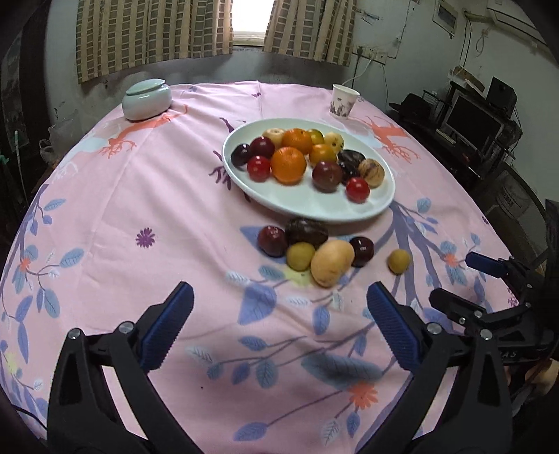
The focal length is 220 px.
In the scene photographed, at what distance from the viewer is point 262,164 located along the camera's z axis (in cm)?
26.6

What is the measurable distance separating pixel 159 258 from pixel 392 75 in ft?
5.18

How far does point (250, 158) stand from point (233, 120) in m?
0.20

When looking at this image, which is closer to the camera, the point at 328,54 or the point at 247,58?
the point at 328,54

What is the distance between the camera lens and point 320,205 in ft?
0.87

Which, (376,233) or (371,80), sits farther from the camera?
(371,80)

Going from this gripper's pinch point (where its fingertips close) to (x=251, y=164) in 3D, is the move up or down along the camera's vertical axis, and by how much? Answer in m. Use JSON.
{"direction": "up", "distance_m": 0.107}

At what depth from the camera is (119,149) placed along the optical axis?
1.031 ft

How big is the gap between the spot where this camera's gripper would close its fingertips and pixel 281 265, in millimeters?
81

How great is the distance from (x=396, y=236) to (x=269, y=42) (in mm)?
1045

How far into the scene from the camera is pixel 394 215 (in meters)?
0.28

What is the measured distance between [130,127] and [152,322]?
1.661ft

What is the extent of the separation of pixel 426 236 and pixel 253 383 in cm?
28.7

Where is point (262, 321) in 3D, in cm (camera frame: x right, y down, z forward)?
(-1.5, 8.4, 16.7)

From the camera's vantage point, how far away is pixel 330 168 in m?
0.27

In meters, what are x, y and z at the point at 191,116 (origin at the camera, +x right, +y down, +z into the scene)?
(-0.204, -0.243, 0.425)

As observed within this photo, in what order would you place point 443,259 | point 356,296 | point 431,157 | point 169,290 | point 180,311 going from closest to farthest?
point 180,311, point 169,290, point 356,296, point 443,259, point 431,157

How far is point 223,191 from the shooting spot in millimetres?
270

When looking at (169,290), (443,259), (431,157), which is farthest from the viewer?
(431,157)

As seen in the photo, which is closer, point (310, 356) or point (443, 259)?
point (310, 356)

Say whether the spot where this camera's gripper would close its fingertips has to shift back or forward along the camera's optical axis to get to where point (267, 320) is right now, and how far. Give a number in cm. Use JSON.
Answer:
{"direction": "forward", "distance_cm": 3.8}

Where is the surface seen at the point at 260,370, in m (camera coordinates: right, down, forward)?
(-0.015, 0.118, 0.141)

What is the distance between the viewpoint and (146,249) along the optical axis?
19.7 cm

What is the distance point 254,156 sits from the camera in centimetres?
26.9

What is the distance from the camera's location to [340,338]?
16.3 cm

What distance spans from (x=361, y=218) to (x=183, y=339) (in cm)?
21.1

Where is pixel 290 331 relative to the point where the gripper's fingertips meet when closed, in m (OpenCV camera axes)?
(0.010, 0.058, 0.032)
